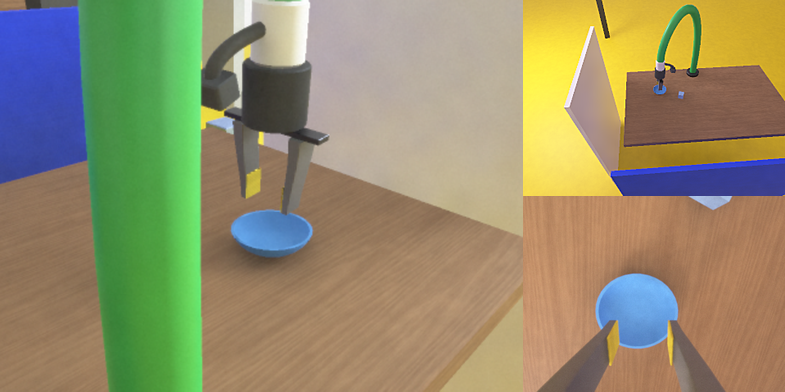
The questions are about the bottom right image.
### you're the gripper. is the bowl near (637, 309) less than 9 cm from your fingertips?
Yes.

